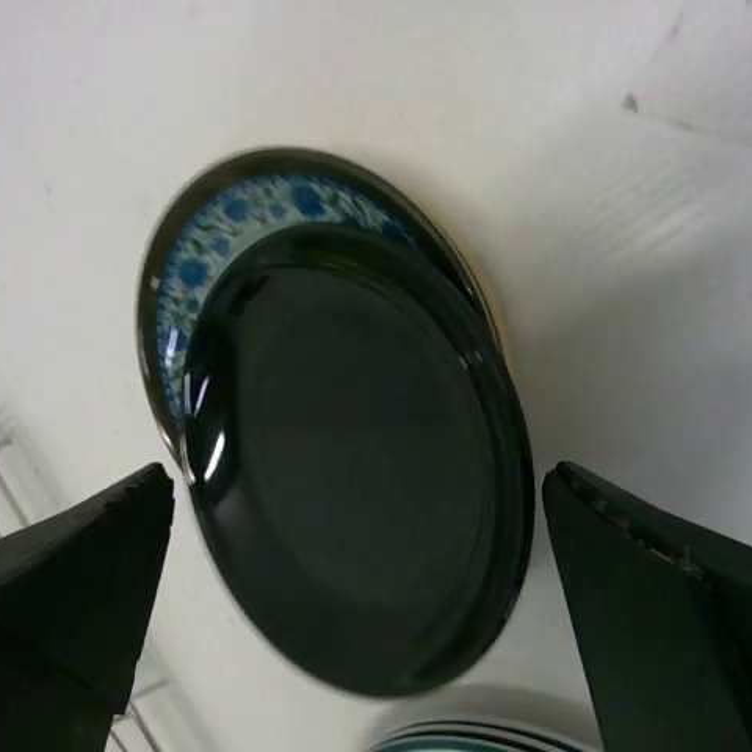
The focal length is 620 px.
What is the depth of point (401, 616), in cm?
20.6
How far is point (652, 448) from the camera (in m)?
0.174
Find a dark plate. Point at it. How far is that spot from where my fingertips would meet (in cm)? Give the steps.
Where the fingertips would meet: at (350, 477), depth ≈ 14.9 cm
Dark plate: at (359, 458), depth ≈ 20.4 cm
Ahead = object depth − fingertip depth = 20.4 − 14.9 = 5.5 cm
Right of the fingertips ≈ 0.2 cm
Down from the fingertips ≈ 0.2 cm
Straight-line distance = √(ahead² + right² + down²) = √(5.5² + 0.2² + 0.2²) = 5.5 cm
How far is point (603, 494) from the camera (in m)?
0.117
